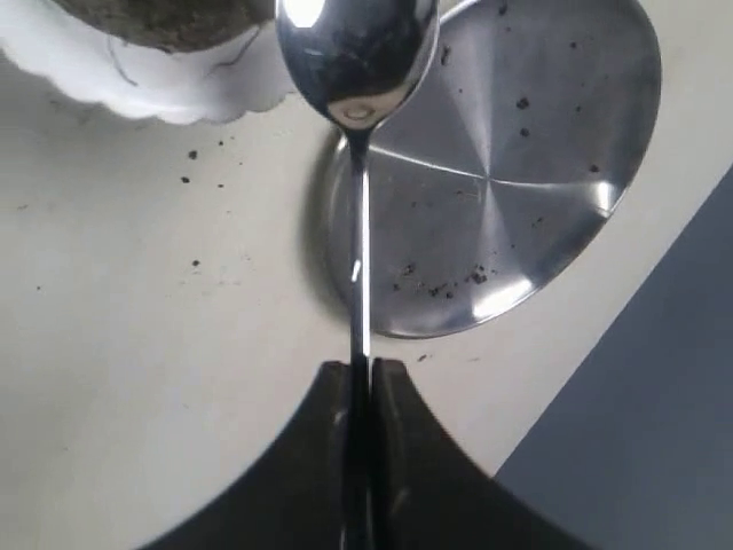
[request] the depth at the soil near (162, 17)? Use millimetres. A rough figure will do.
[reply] around 181 millimetres
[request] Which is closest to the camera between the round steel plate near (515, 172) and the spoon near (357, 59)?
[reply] the spoon
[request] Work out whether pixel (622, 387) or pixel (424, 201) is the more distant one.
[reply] pixel (622, 387)
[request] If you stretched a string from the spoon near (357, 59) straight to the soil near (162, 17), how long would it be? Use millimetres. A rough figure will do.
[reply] around 100 millimetres
